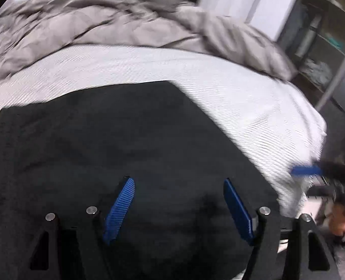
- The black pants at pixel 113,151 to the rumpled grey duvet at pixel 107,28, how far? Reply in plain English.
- Straight-line distance, the black pants at pixel 113,151 to the rumpled grey duvet at pixel 107,28: 0.565 m.
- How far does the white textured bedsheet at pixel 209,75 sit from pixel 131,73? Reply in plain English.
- Straight-line distance, pixel 131,73 to the white textured bedsheet at pixel 209,75: 0.245 m.
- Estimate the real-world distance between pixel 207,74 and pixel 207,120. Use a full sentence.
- Measured in 3D, the distance from pixel 207,74 to pixel 207,120 is 0.280 m.
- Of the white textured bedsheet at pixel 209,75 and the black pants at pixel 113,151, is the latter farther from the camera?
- No
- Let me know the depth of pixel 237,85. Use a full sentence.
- Pixel 237,85 is at a depth of 0.472 m.
